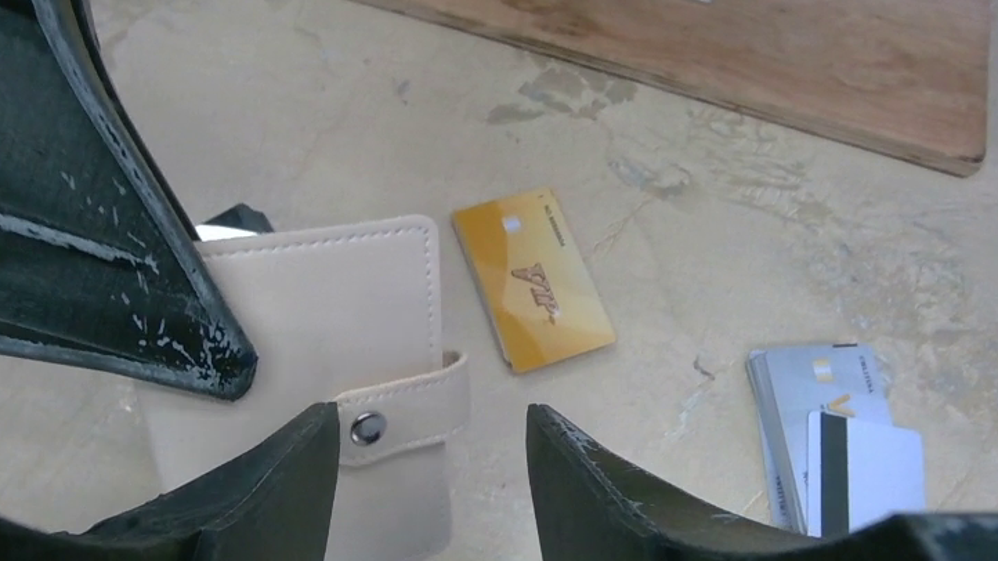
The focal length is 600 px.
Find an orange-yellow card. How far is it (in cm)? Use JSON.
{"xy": [534, 281], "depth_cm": 30.4}
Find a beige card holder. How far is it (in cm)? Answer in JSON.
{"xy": [329, 289], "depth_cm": 14.4}
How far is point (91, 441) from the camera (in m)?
0.282
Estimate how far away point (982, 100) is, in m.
0.348
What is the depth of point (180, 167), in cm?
32.9
